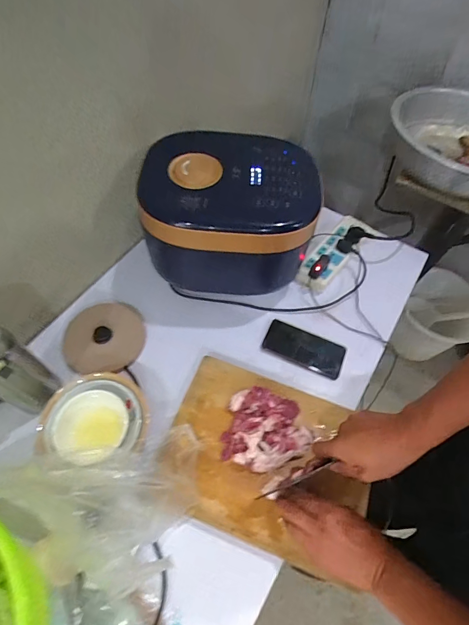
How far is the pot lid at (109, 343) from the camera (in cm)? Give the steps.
Endpoints: (63, 337), (146, 337)
Actual size ≈ 16.7 cm
Size in the image = 146 − 63 = 83 px
Focal length ≈ 350 px
Distance from the camera = focal length × actual size ÷ size in the image = 350 × 16.7 ÷ 83 = 70.4 cm
